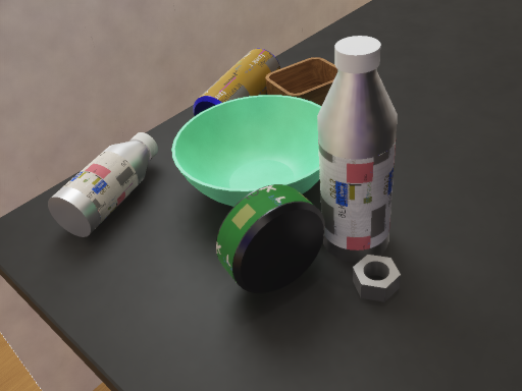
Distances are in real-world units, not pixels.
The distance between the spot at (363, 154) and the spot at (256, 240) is 0.098 meters.
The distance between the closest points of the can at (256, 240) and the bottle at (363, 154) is 0.008 meters.
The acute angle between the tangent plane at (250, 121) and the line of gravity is 31°.
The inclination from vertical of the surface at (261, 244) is 0°.
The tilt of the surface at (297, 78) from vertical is 0°.
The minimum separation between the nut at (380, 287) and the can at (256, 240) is 0.030 meters.
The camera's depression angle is 40°.
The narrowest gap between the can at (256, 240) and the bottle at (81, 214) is 0.142 meters.
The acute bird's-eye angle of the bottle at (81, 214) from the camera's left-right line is 64°.
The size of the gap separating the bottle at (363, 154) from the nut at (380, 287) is 0.007 meters.
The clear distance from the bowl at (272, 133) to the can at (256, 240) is 0.018 meters.
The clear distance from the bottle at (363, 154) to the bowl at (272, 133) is 0.013 meters.
